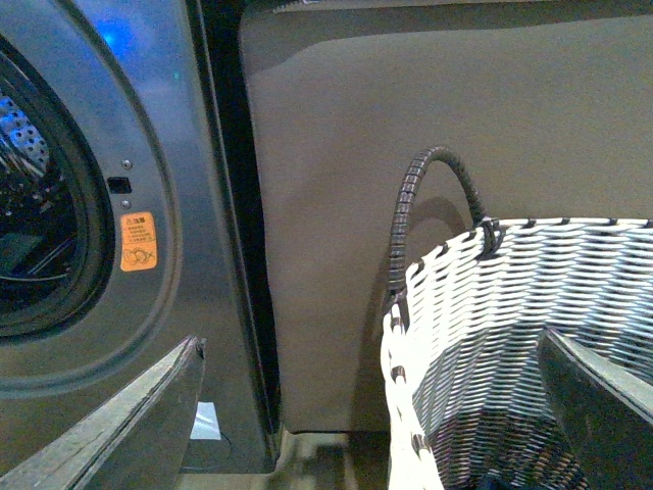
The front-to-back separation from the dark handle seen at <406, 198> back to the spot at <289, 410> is 26.8 centimetres.
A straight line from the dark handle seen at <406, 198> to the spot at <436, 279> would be 7.2 centimetres long.
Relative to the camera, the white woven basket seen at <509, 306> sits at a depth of 33.3 centimetres.
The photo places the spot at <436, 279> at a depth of 26.5 centimetres.
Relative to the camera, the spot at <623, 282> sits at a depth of 31.9 centimetres.
